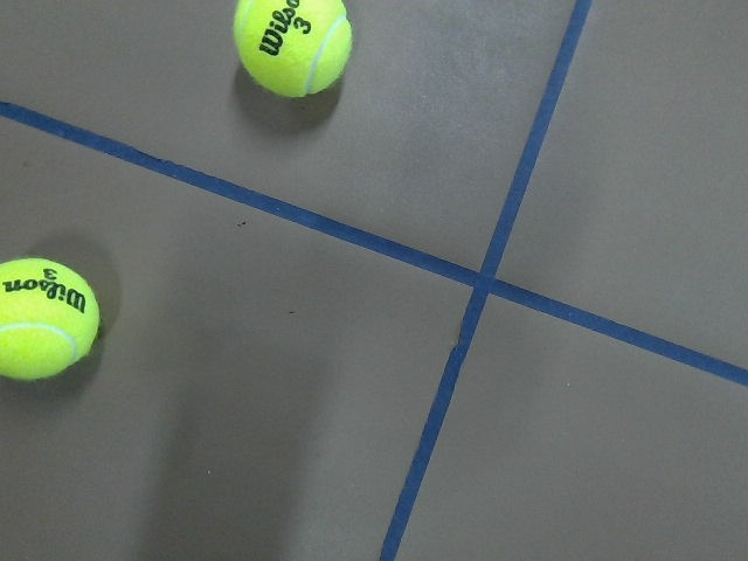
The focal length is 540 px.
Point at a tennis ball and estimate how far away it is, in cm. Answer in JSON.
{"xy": [48, 304], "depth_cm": 28.9}
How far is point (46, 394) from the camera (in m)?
0.341
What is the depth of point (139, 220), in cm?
34.7
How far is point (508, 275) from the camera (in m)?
0.349
